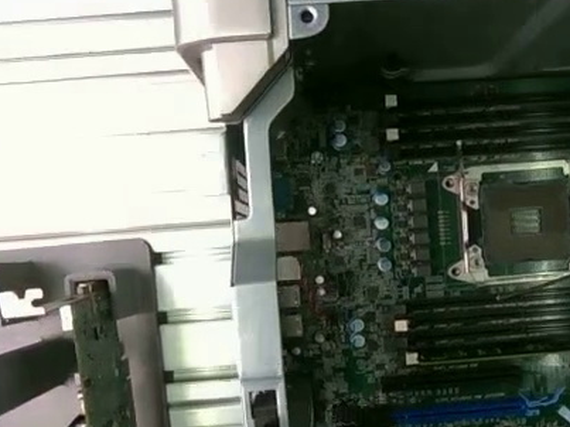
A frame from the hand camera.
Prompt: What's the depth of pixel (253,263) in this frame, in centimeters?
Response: 21.0

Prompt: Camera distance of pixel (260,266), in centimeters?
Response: 20.9

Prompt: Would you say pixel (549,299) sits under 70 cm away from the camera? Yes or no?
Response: yes

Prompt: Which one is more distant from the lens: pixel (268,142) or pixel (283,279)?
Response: pixel (283,279)

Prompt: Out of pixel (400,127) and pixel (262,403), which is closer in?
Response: pixel (262,403)

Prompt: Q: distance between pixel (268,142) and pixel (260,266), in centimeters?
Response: 4.9

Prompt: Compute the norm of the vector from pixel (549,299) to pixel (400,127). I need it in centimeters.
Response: 14.4

